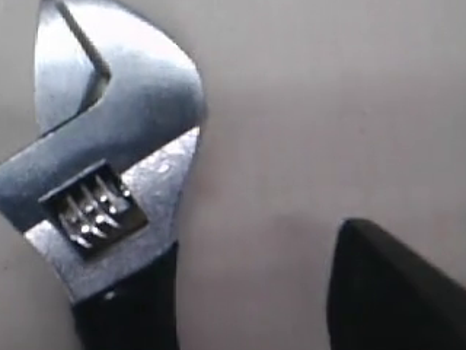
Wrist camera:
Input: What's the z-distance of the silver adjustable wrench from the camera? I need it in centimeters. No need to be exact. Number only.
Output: 14
